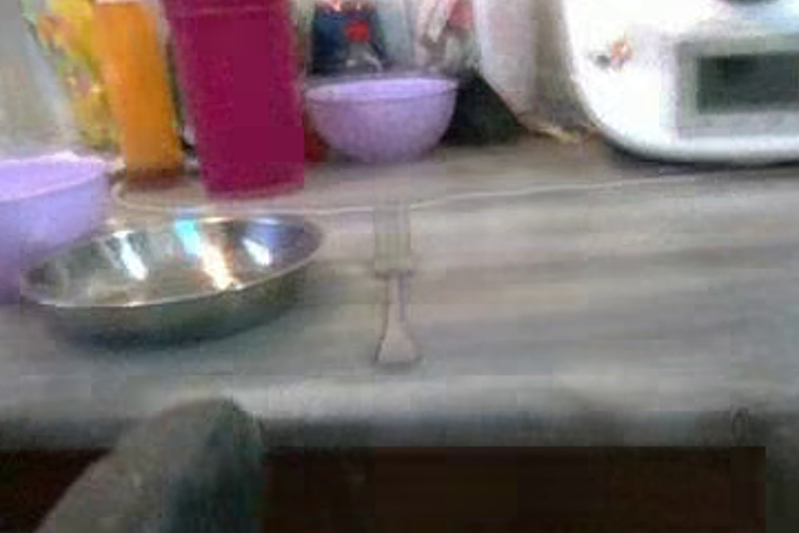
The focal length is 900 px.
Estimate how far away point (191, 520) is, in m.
0.076
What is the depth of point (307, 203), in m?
0.670
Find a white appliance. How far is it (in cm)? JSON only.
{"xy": [751, 12], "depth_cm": 66.1}
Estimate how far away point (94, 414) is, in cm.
36.9
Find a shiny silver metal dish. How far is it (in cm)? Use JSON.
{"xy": [172, 267], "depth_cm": 48.0}
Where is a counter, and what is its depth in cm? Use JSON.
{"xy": [669, 334], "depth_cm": 39.7}
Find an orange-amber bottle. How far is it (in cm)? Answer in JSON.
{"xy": [136, 85], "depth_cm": 72.5}
